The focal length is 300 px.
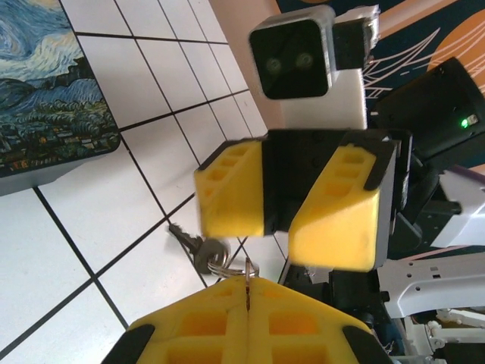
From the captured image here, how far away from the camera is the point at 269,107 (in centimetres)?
65.6

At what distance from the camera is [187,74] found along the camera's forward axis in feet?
1.438

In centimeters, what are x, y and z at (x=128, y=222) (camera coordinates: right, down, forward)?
(-10.2, 3.5, 27.3)

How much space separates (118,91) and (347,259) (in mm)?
289

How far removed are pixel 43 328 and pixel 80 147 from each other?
0.121m

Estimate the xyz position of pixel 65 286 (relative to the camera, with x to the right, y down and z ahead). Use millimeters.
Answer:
(-124, 73, 210)

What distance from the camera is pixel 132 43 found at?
356 millimetres

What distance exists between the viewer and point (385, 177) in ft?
0.381

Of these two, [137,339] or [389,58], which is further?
[389,58]

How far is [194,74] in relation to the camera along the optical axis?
456 mm

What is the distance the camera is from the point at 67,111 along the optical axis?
170 millimetres

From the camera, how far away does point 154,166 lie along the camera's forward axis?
12.71 inches

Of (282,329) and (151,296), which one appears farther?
(151,296)

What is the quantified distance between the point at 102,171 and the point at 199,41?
337 millimetres

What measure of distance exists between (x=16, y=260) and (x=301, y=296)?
198 millimetres

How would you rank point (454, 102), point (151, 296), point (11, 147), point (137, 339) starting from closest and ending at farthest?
point (137, 339) < point (11, 147) < point (454, 102) < point (151, 296)

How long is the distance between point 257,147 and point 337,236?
0.238ft

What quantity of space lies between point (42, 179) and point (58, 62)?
7.5 cm

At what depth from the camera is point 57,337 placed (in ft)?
0.644

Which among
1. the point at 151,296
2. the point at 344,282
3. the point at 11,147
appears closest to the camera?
the point at 11,147

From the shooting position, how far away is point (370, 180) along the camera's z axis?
113 millimetres

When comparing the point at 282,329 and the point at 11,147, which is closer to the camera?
the point at 282,329

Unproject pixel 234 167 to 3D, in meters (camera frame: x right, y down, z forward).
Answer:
(-0.003, -0.008, 0.149)
